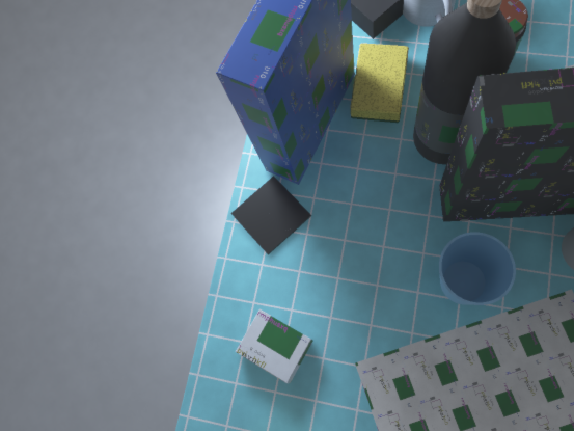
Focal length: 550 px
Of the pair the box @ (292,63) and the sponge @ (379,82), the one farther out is the sponge.
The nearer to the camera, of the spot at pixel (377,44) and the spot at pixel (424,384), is the spot at pixel (424,384).
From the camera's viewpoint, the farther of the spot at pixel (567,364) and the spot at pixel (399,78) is the spot at pixel (399,78).
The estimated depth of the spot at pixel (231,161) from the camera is 1643 millimetres.
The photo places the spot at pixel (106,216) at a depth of 1652 millimetres.
